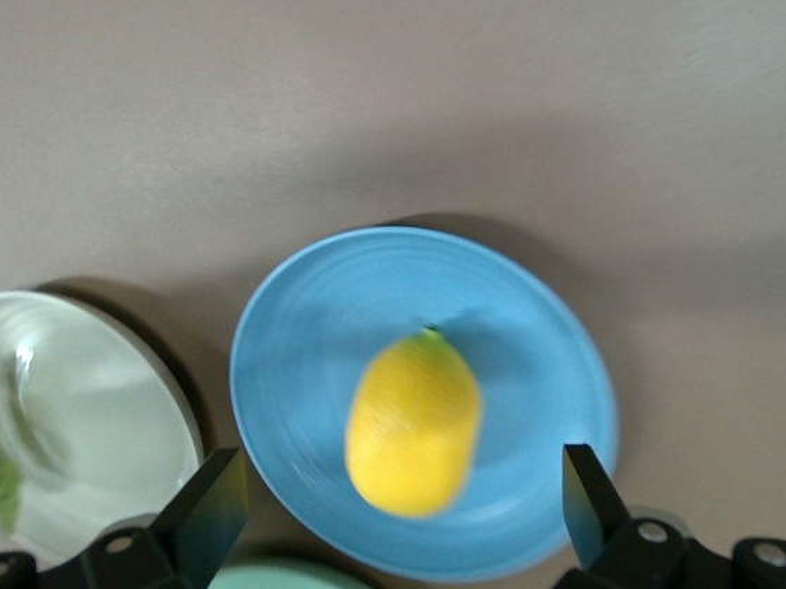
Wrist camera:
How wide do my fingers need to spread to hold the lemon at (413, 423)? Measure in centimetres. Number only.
5.9
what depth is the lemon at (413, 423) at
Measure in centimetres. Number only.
23.5
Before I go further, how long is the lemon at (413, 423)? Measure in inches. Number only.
3.4
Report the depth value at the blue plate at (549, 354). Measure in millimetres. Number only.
261
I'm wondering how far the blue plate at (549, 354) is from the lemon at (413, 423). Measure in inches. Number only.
2.9
